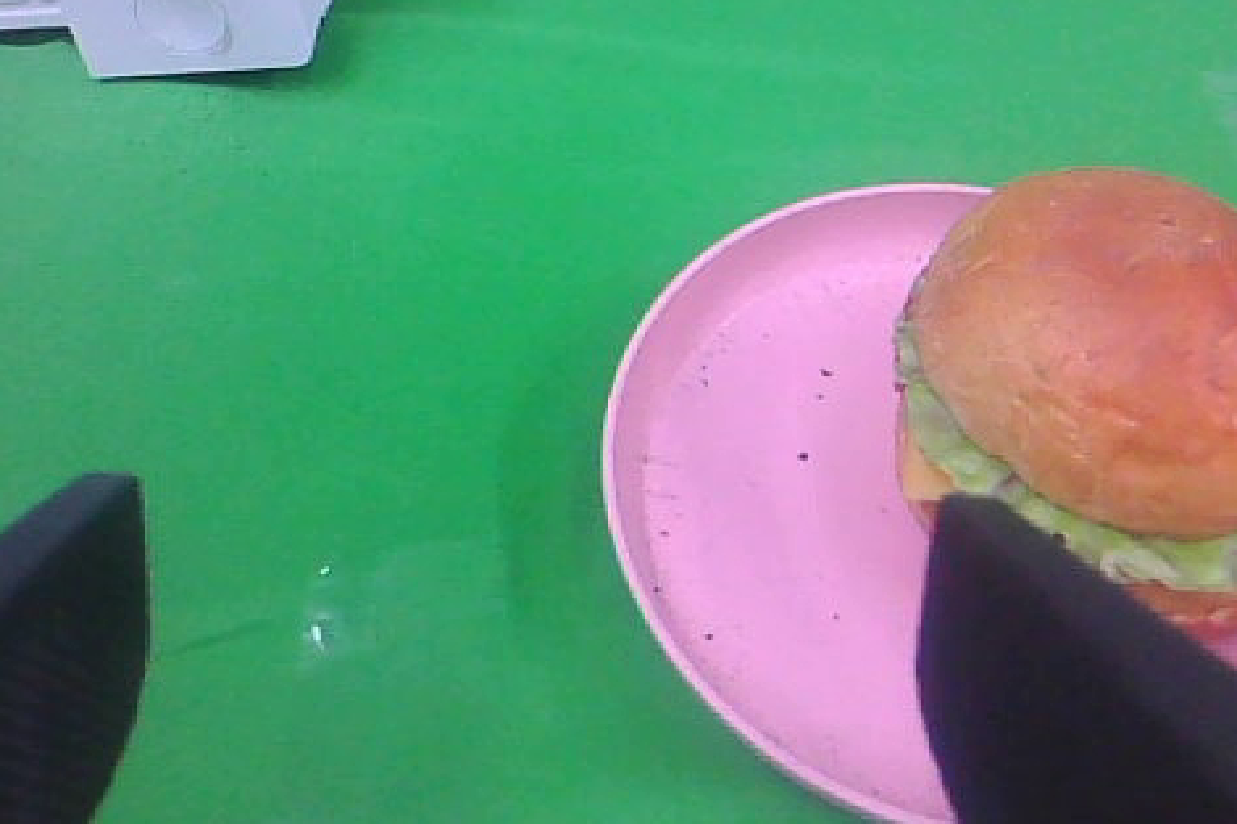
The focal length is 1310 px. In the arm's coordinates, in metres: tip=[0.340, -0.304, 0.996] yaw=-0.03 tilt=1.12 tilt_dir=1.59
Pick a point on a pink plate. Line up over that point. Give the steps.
Pink plate: at (756, 469)
Spot straight below the gripper: below the image
Error right in the image ~ 0.048 m
Error up in the image ~ 0.163 m
Image right, in the arm's axes = (cos(yaw), sin(yaw)) = (cos(-0.03), sin(-0.03)) = (1.000, -0.030)
Image up, in the arm's axes = (-sin(yaw), cos(yaw)) = (0.030, 1.000)
Move = error right * image right + error up * image up = 0.048 * (1.000, -0.030) + 0.163 * (0.030, 1.000) = (0.053, 0.162) m
Target = tip + move = (0.340, -0.304) + (0.053, 0.162) = (0.393, -0.142) m
Distance to move = sqrt(0.053**2 + 0.162**2) = 0.170 m
Lined up before moving (within 0.02 m)? 0.170 >= 0.02, so no
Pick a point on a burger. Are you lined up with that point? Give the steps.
Burger: at (1125, 346)
Spot straight below the gripper: below the image
Error right in the image ~ 0.127 m
Error up in the image ~ 0.133 m
Image right, in the arm's axes = (cos(yaw), sin(yaw)) = (cos(-0.03), sin(-0.03)) = (1.000, -0.030)
Image up, in the arm's axes = (-sin(yaw), cos(yaw)) = (0.030, 1.000)
Move = error right * image right + error up * image up = 0.127 * (1.000, -0.030) + 0.133 * (0.030, 1.000) = (0.131, 0.129) m
Target = tip + move = (0.340, -0.304) + (0.131, 0.129) = (0.471, -0.175) m
Distance to move = sqrt(0.131**2 + 0.129**2) = 0.184 m
Lined up (within 0.02 m)? 0.184 >= 0.02, so no
